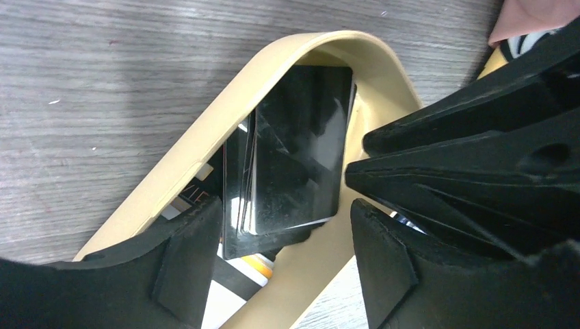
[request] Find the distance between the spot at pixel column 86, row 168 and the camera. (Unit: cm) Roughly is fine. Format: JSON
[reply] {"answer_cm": 12}
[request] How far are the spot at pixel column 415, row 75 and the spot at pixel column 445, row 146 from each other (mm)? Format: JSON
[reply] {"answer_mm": 110}
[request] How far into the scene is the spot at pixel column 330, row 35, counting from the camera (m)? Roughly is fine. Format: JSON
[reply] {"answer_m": 0.10}
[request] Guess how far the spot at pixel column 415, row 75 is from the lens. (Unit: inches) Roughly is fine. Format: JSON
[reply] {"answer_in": 7}
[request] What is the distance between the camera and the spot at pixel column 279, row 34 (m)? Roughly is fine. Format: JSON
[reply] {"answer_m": 0.14}
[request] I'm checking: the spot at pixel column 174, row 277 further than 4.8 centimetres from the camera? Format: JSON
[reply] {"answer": true}
